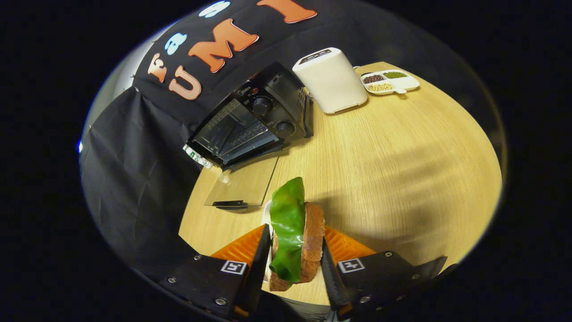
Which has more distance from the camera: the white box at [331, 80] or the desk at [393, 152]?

The white box sits farther back.

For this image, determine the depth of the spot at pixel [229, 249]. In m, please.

Looks like 0.087m.

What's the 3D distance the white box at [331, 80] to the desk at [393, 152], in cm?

Around 18.7cm.

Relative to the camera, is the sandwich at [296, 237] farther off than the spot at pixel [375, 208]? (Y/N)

N

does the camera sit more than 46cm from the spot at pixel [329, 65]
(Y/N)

N

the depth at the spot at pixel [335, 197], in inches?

Maybe 8.3in.

